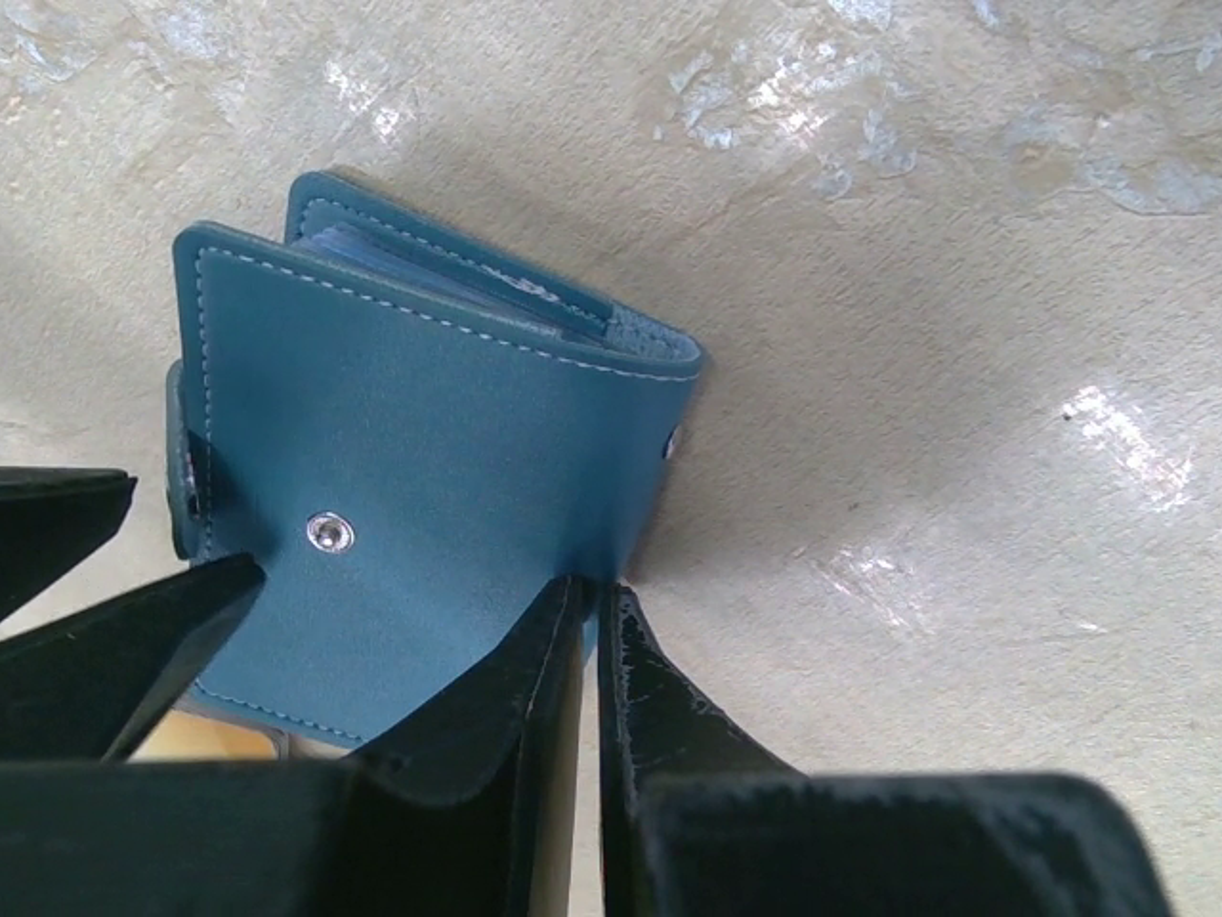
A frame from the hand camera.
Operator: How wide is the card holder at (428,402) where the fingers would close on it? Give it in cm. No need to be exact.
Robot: 8 cm
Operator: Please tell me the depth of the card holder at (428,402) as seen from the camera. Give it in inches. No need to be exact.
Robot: 5 in
